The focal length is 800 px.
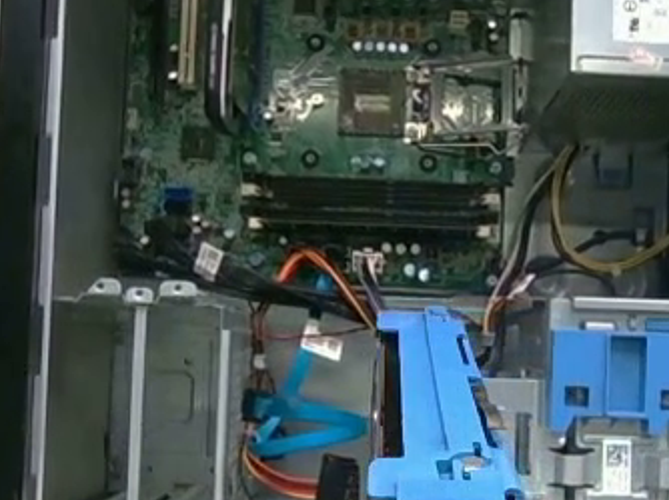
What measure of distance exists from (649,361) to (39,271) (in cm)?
27.3

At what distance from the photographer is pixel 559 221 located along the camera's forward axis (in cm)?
47.1

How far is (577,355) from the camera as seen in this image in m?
0.340

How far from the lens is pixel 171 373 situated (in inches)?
20.36

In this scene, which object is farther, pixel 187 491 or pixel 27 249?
pixel 187 491

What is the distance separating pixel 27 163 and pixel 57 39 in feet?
0.192

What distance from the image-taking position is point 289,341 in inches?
18.01

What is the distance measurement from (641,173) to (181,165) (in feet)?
0.969

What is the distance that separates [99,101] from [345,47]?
0.159 meters

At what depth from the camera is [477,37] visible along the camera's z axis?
1.686ft

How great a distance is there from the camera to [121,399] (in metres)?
0.517

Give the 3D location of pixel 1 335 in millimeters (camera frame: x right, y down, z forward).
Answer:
(-146, 38, 355)

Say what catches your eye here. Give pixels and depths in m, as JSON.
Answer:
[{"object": "drive cage", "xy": [643, 405], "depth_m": 0.335}, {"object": "case", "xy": [15, 235], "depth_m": 0.360}]

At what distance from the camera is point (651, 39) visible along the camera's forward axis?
367mm

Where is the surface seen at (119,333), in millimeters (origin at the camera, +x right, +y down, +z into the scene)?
(-139, 55, 522)

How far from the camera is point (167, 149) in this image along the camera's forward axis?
519mm

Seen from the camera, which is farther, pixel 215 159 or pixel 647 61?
pixel 215 159

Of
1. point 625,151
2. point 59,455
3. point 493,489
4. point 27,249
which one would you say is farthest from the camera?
point 625,151
